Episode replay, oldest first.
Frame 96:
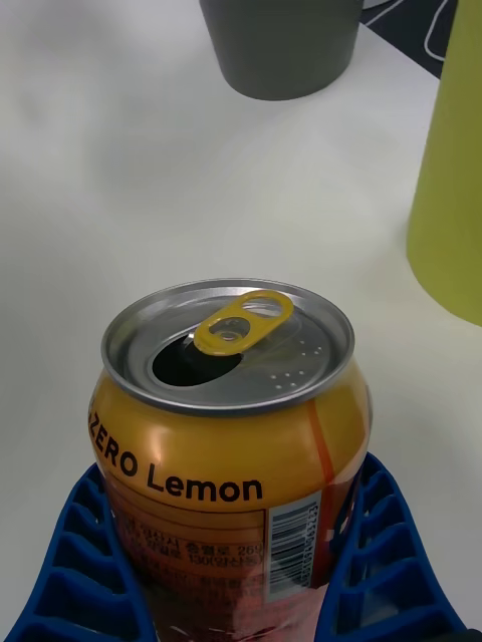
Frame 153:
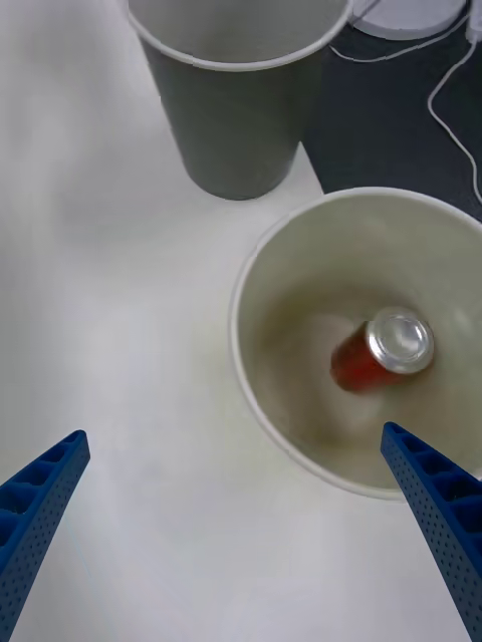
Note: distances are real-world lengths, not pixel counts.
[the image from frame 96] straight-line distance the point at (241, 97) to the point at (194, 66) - 93 millimeters
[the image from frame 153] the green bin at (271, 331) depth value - 439 millimeters
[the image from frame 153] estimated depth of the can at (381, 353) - 333 millimeters
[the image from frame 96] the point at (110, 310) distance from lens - 371 millimeters
